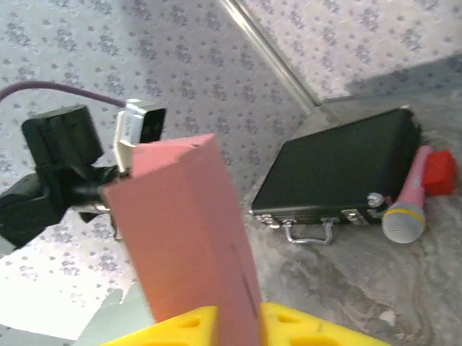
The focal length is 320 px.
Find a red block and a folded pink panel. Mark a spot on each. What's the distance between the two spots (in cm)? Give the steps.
Red block: at (438, 173), depth: about 44.4 cm
Folded pink panel: at (189, 222), depth: about 9.2 cm
Gap across the image: about 29.8 cm
Depth gap = 44.4 - 9.2 = 35.2 cm
Straight-line distance = sqrt(gap across the image^2 + depth gap^2) = sqrt(29.8^2 + 35.2^2) = 46.1 cm
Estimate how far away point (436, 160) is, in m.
0.46
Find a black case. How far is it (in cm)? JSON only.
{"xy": [342, 177], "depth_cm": 52.6}
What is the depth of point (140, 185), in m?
0.09
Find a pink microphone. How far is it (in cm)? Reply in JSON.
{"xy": [404, 214], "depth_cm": 41.8}
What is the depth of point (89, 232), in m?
0.77
